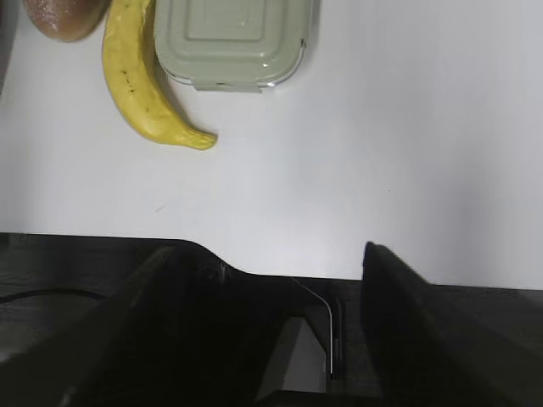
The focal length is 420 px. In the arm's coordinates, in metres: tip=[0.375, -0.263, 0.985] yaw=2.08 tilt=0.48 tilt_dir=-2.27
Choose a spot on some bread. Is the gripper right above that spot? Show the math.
Bread: pixel (64, 20)
Spot straight below the gripper: (312, 226)
Offset right in the image ~ -0.188 m
Offset up in the image ~ 0.159 m
Image right, in the arm's axes = (cos(yaw), sin(yaw)) = (cos(2.08), sin(2.08)) = (-0.487, 0.873)
Image up, in the arm's axes = (-sin(yaw), cos(yaw)) = (-0.873, -0.487)
Move = offset right * image right + offset up * image up = -0.188 * (-0.487, 0.873) + 0.159 * (-0.873, -0.487) = (-0.047, -0.242) m
Goal = tip + move = (0.375, -0.263) + (-0.047, -0.242) = (0.328, -0.505) m
Length of the move = sqrt((-0.047)**2 + (-0.242)**2) = 0.247 m
Lined up (within 0.02 m)? 0.247 >= 0.02, so no
